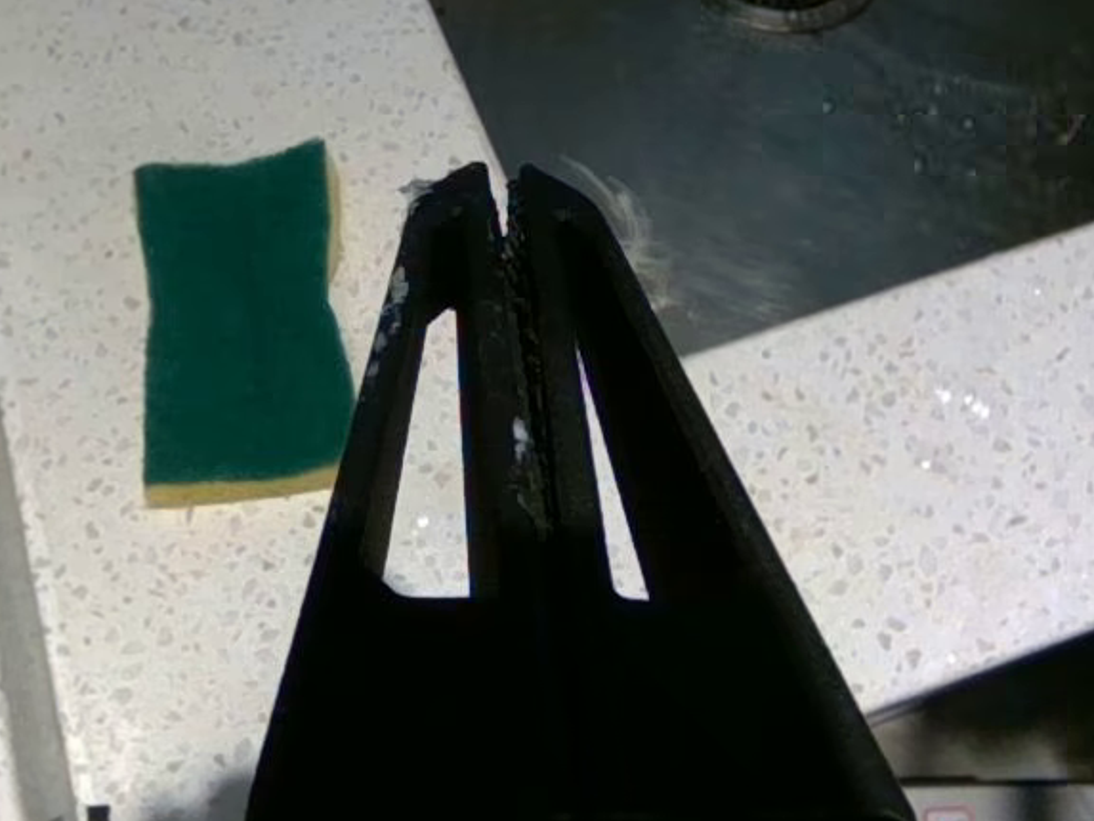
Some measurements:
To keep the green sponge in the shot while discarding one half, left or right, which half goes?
Right

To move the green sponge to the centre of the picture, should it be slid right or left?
Right

